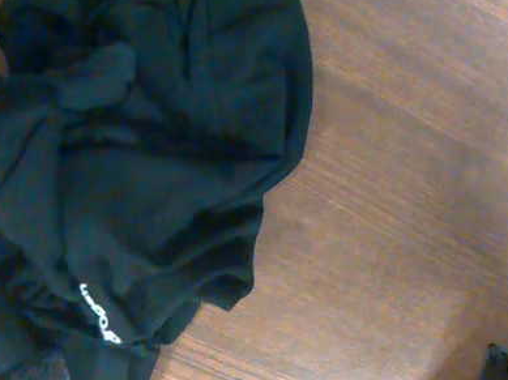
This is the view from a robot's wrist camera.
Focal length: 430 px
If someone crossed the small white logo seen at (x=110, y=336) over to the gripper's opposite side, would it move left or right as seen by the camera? right
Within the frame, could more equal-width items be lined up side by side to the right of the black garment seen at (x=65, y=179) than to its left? yes
